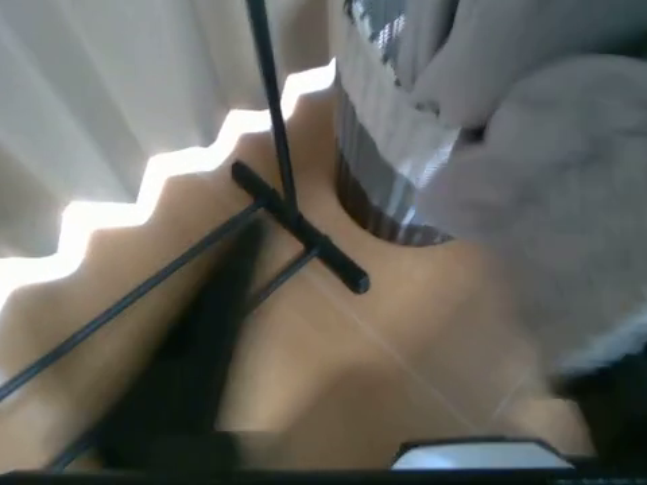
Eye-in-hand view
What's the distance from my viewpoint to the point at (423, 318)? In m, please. ~0.792 metres
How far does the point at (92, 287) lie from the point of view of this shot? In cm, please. ~80.2 centimetres
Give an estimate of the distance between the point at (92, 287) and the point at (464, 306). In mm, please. ~670 millimetres
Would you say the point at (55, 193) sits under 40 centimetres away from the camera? no
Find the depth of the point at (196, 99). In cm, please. ~77.2 centimetres
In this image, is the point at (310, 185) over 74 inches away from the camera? no
